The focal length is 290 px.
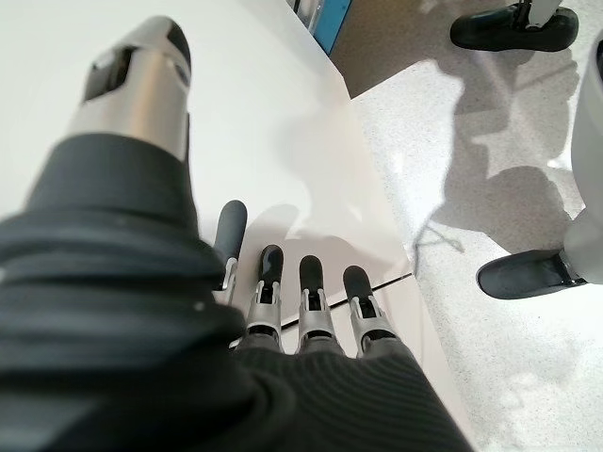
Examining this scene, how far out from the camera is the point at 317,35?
1.630 feet

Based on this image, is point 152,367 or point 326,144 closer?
point 152,367

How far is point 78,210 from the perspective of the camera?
50 mm

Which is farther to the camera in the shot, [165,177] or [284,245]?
[284,245]

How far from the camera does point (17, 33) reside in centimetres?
10.3

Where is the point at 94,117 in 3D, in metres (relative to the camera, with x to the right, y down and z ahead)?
(-0.039, -0.019, 0.063)

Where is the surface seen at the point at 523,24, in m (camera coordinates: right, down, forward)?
(0.384, -0.297, 0.492)

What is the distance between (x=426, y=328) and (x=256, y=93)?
0.37 m

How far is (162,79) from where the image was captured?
0.244ft

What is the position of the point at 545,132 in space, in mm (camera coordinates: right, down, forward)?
(416, -123, 489)

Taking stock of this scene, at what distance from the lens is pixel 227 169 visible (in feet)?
0.57

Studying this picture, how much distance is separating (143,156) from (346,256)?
0.24 metres

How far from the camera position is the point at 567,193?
46.3 cm

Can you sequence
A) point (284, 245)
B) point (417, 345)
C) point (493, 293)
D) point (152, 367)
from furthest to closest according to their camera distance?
point (493, 293) → point (417, 345) → point (284, 245) → point (152, 367)

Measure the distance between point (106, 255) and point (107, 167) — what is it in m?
0.02

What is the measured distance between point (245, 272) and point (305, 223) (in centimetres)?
9.1

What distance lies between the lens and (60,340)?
4.3 centimetres

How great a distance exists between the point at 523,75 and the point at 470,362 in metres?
0.48

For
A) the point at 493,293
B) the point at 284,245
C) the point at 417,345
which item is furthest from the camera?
the point at 493,293

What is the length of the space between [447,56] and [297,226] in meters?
0.56

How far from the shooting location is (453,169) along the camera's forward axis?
546 mm

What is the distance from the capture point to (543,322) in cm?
45.4

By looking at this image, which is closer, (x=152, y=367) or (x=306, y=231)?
(x=152, y=367)
